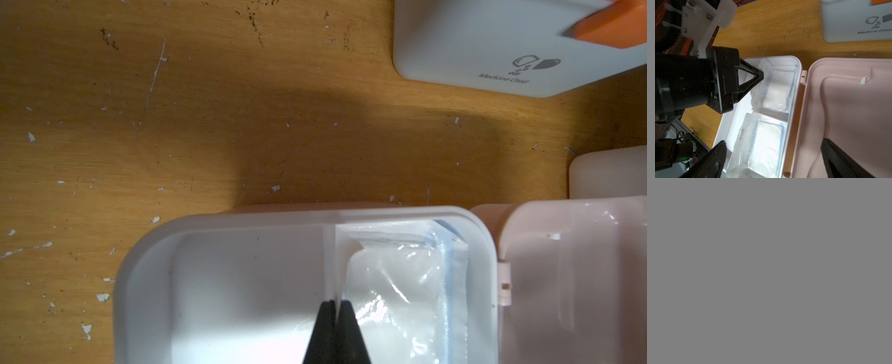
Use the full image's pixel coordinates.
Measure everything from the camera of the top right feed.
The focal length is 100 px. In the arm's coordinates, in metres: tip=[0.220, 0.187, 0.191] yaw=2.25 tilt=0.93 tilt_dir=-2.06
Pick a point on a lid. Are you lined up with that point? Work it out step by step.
Lid: at (859, 108)
Spot straight below the gripper: (793, 139)
Offset right in the picture ≈ 0.094 m
Offset up in the picture ≈ 0.042 m
Picture right, in the arm's axes = (cos(yaw), sin(yaw)) = (cos(2.25), sin(2.25)) = (-0.628, 0.778)
Picture up, in the arm's axes = (-sin(yaw), cos(yaw)) = (-0.778, -0.628)
Move = offset right × picture right + offset up × picture up = 0.094 × (-0.628, 0.778) + 0.042 × (-0.778, -0.628) = (-0.092, 0.047) m
Goal = tip + move = (0.220, 0.187) + (-0.092, 0.047) = (0.128, 0.234) m
Distance to move = √((-0.092)² + 0.047²) = 0.103 m
Lined up (within 0.02 m)? 0.103 ≥ 0.02, so no
